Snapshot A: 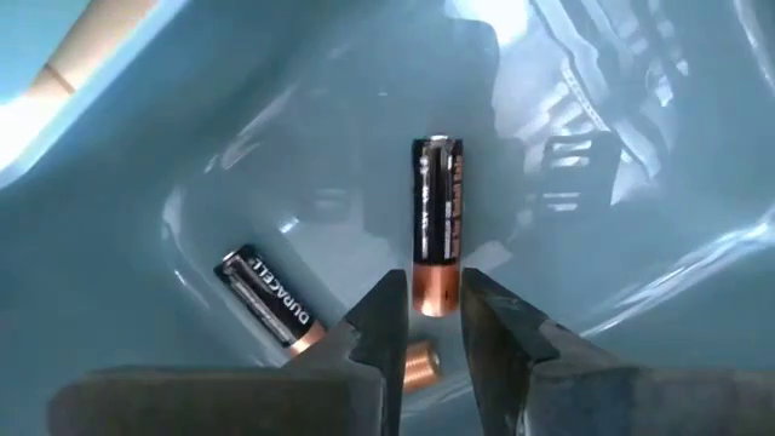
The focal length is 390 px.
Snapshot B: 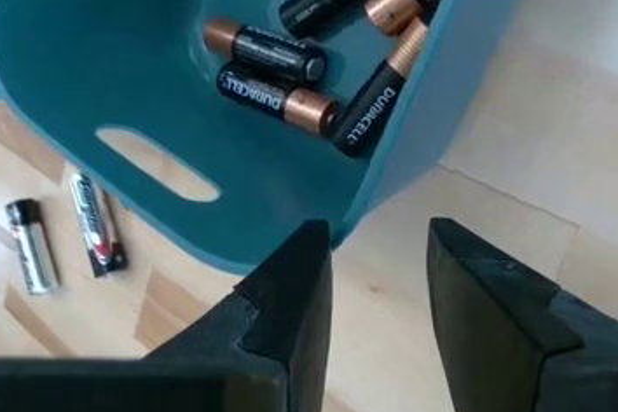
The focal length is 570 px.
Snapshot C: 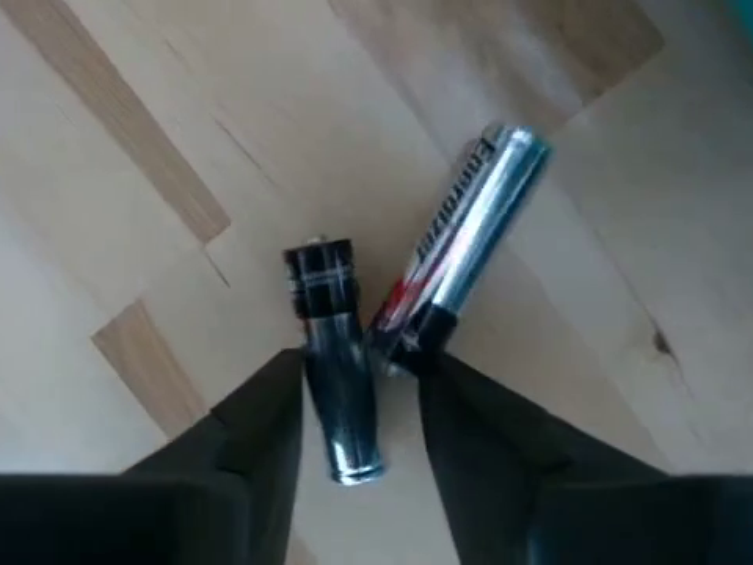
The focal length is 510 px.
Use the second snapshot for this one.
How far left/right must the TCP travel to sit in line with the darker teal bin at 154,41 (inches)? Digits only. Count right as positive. -2.9
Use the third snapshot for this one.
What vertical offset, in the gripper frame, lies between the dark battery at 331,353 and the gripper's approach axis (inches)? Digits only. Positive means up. 0.3
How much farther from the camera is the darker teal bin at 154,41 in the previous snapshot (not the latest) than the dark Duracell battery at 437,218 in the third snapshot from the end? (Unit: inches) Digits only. 4.3
